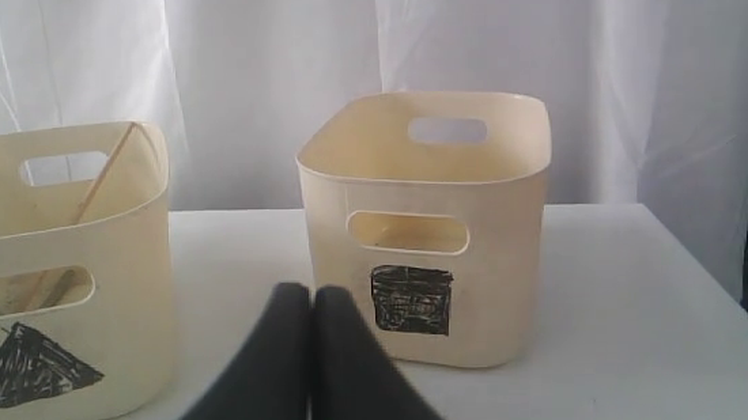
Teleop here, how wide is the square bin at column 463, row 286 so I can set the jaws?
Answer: 0.159 m
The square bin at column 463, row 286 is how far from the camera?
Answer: 0.447 m
